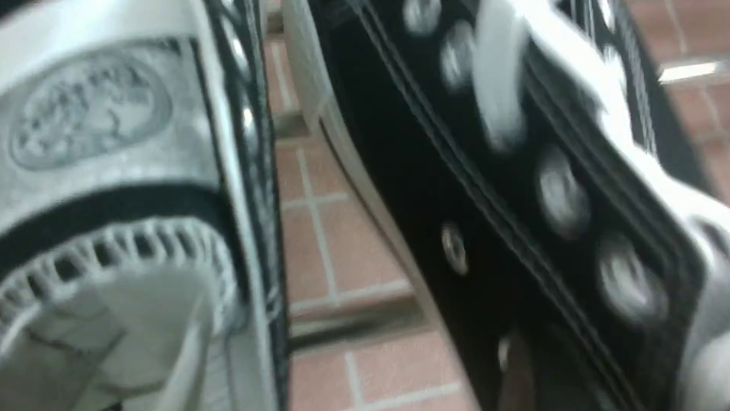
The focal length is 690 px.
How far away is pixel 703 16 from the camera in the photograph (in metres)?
0.36

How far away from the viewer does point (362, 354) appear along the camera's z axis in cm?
25.1

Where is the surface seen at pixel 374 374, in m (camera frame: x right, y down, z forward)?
(0.003, 0.060, 0.248)

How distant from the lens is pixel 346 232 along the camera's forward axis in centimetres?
26.7

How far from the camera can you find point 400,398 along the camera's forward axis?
0.25 meters

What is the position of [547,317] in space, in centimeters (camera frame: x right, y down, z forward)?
(2.7, 1.7, 10.5)

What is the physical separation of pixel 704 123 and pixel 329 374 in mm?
213

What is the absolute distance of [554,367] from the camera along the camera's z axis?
100mm

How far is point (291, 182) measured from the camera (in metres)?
0.27

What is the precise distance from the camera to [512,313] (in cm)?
11.2

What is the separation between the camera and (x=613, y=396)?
0.304 feet

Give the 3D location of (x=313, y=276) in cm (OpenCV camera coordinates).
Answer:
(-1.9, 2.6, 25.7)

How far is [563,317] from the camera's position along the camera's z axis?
10.2cm
